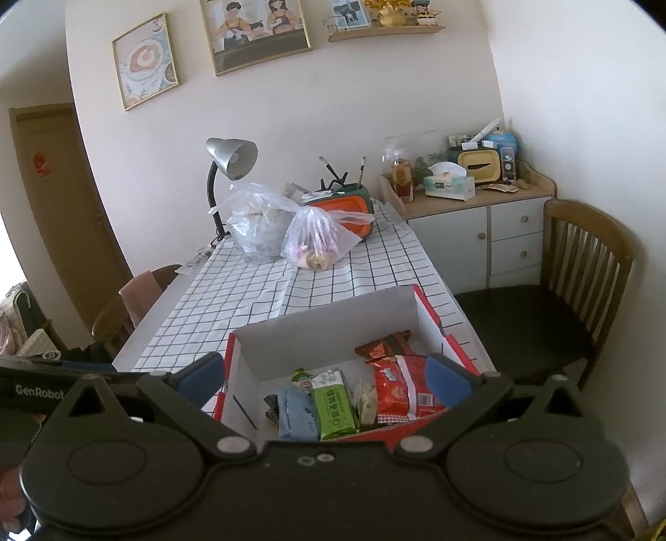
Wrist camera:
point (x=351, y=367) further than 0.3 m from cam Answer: yes
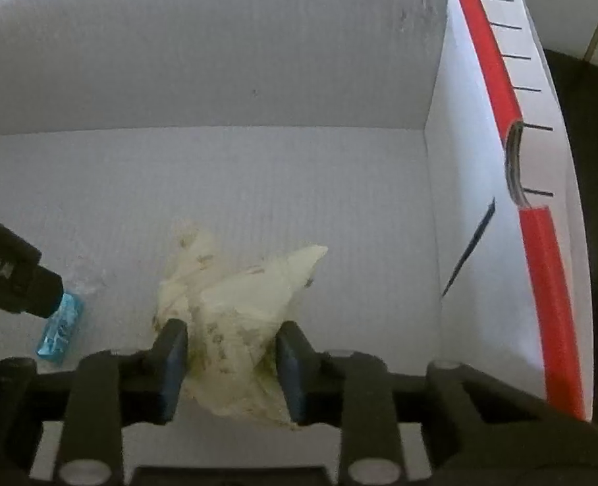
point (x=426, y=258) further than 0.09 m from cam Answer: yes
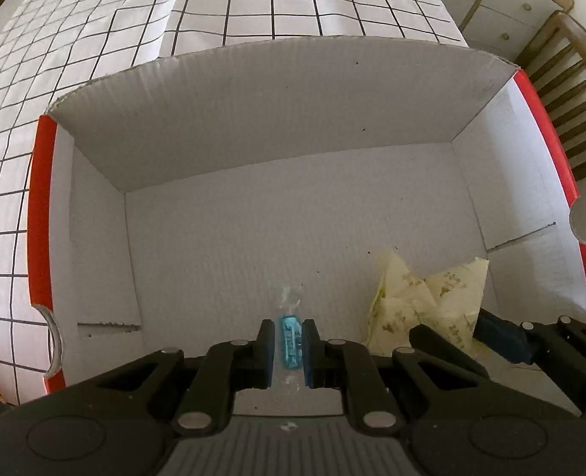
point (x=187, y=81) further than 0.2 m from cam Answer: no
